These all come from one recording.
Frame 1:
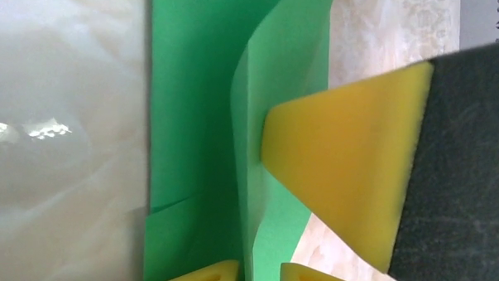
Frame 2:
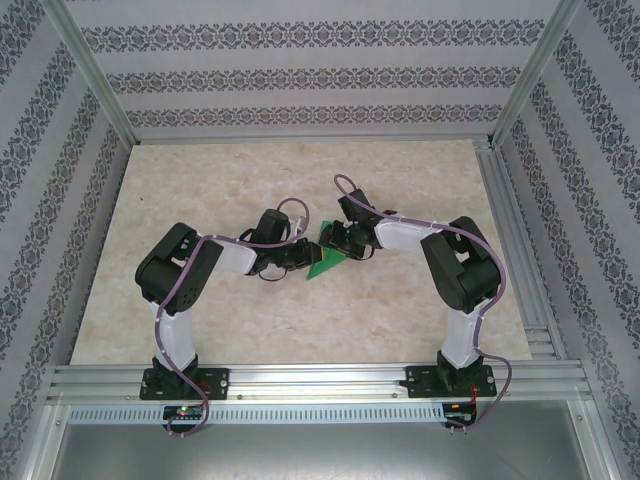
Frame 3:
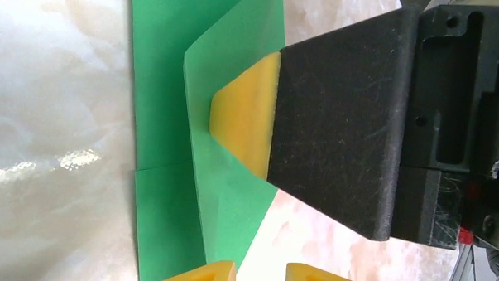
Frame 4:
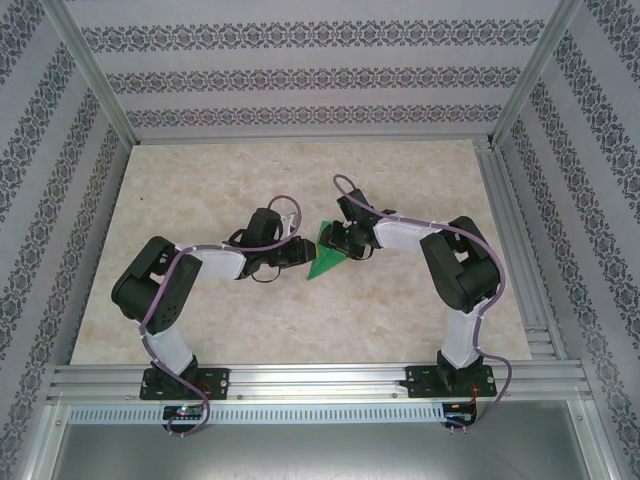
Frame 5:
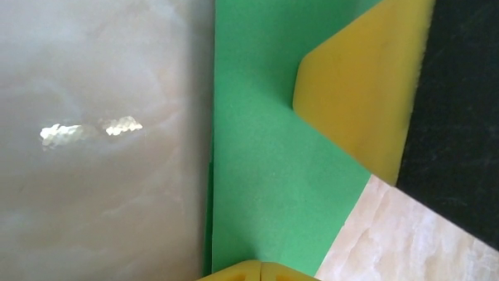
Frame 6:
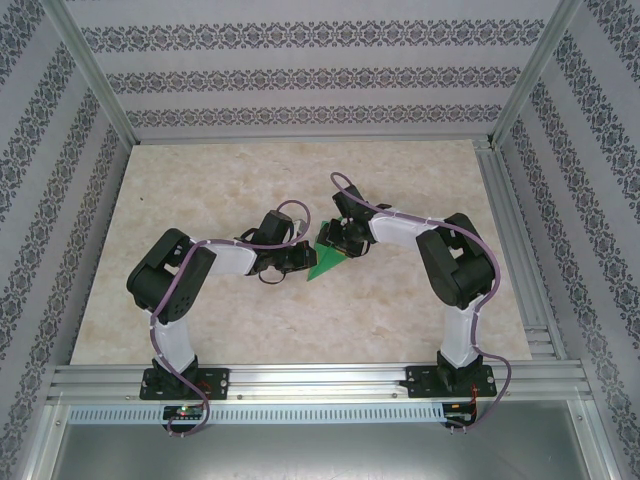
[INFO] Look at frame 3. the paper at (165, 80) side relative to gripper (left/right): Left
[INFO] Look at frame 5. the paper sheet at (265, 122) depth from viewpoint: 3.6 inches
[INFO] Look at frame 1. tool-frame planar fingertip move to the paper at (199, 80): 0.7 inches to the left and 2.1 inches up
